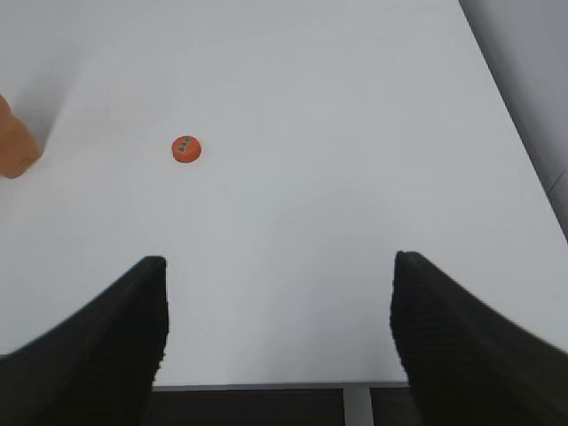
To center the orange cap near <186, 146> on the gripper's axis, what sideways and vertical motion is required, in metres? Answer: 0.093 left and 0.068 down
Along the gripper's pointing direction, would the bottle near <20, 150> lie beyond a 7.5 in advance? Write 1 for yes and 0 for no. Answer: 1
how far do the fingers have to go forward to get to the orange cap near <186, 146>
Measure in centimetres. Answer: 34.1
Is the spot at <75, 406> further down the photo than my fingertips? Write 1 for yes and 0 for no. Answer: 1
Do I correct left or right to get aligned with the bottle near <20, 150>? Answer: left
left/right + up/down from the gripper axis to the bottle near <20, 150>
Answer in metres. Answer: 0.258 left and 0.068 down
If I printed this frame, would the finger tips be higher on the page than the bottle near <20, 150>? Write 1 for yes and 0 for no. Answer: 0
